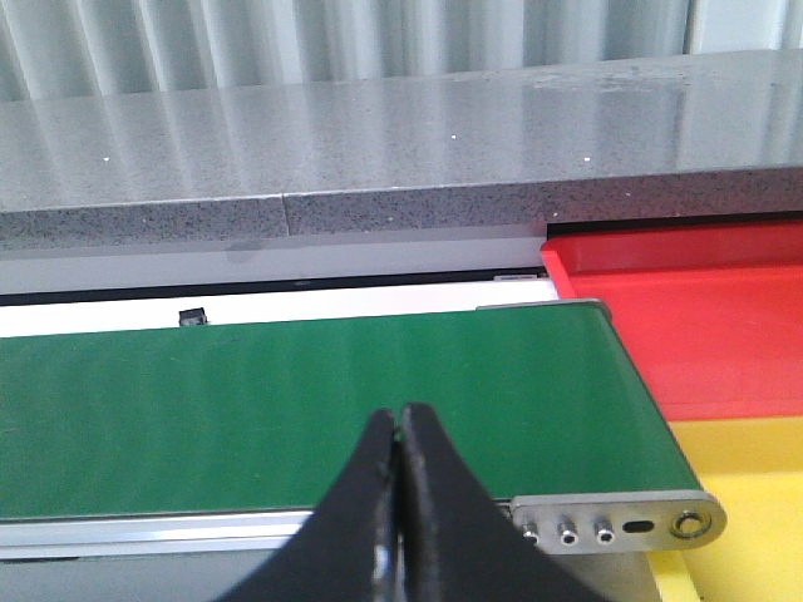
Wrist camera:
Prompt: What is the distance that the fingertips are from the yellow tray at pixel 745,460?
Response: around 285 millimeters

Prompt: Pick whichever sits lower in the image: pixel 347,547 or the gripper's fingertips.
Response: pixel 347,547

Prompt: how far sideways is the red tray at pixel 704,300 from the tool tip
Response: right 238 millimeters

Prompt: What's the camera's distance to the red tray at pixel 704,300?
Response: around 495 millimeters

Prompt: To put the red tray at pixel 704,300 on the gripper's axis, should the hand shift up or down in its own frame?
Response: down

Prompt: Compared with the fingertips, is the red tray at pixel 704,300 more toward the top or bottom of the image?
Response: top

